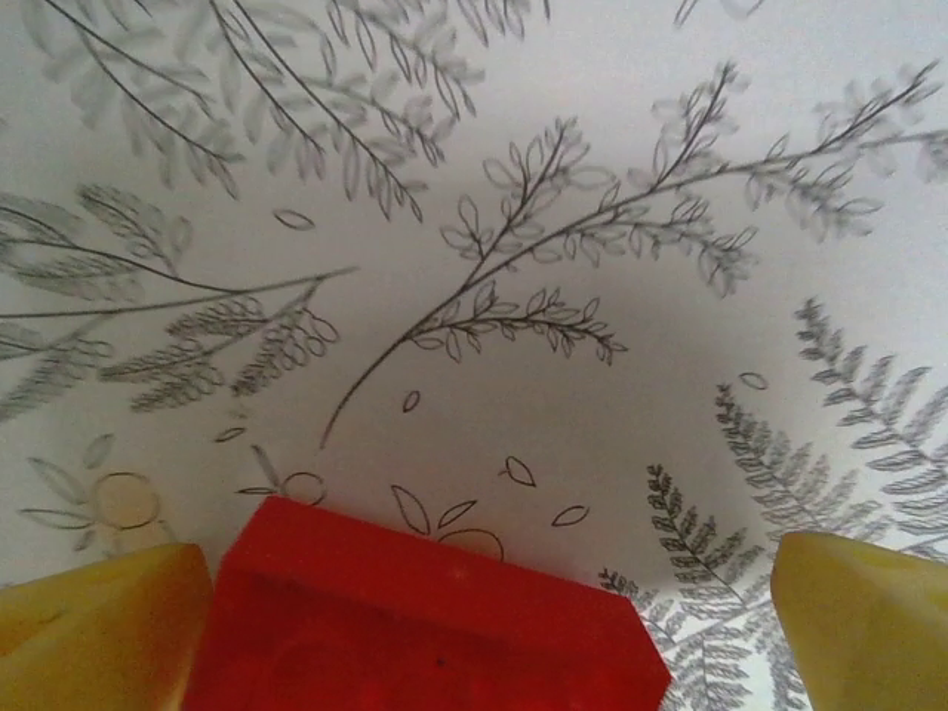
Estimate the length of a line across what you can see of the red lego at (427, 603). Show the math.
Actual size ≈ 6.6 cm
Endpoints: (212, 603), (628, 603)
Size in pixels = 628 - 212 = 416 px
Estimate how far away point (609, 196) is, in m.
0.091
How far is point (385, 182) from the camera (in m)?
0.088
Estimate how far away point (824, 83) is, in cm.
9.0
